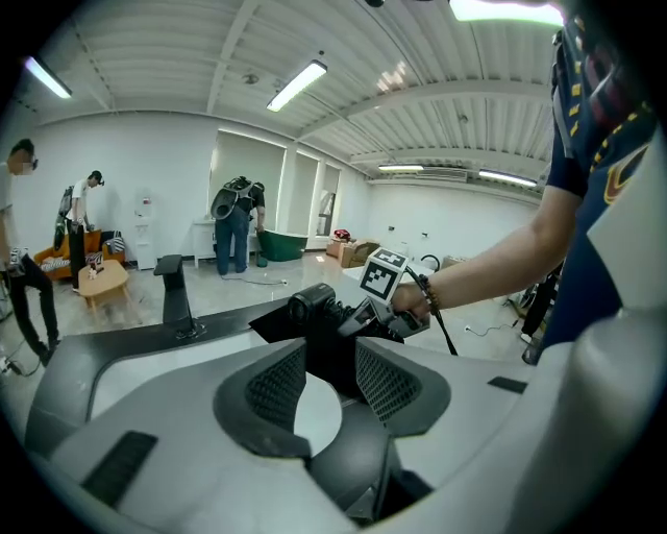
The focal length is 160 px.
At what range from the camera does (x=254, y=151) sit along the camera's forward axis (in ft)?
9.095

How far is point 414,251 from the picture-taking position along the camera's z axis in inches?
189.12

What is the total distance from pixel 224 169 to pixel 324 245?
3391mm

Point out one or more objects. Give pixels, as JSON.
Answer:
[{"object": "dryer", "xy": [314, 304]}]

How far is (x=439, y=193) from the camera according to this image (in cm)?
400.0

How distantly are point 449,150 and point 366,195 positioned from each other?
11.070ft

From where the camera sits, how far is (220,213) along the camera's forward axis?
188.5 centimetres

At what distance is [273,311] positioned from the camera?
1.340 feet

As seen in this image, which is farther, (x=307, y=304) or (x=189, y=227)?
(x=189, y=227)

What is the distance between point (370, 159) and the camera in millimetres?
3714

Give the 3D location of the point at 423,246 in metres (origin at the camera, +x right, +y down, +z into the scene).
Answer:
(2.920, -0.569, 4.570)

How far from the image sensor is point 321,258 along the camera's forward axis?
412.3cm

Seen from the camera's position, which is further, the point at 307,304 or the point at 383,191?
the point at 383,191

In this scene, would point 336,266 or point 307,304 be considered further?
point 336,266

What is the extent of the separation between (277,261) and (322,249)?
6.290 feet

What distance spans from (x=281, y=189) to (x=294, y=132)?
4.393ft

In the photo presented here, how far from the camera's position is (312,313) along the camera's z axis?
365 millimetres

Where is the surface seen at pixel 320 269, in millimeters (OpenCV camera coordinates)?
(-235, 106, 3279)
